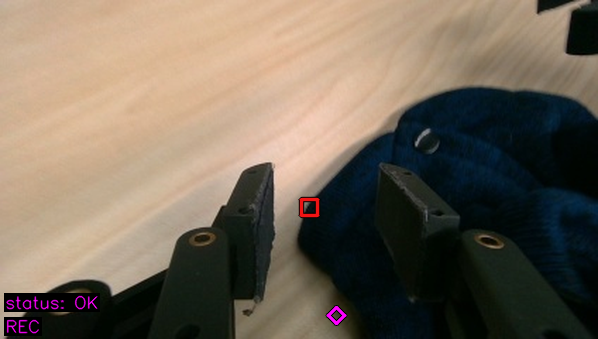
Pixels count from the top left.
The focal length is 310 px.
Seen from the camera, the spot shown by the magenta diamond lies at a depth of 5.1 in.
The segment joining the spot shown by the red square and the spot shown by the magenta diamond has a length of 1.9 in.
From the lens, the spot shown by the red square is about 5.6 in away.
